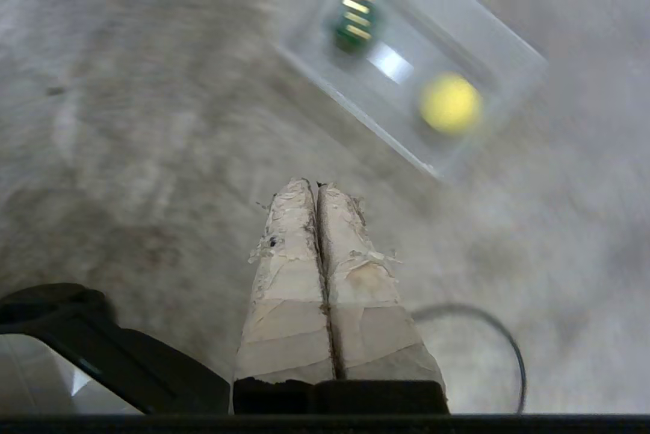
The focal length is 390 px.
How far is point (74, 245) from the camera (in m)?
0.551
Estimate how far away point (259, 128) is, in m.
0.526
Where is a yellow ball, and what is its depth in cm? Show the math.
Pixel: (451, 103)
Opposite edges: (429, 83), (470, 125)
Apparent size = sqrt((470 - 429)**2 + (125 - 83)**2) = 59 px
True size ~ 7.3 cm
Distance = focal length * true size / apparent size = 390 * 7.3 / 59 = 48.3 cm
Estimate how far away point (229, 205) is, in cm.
53.7
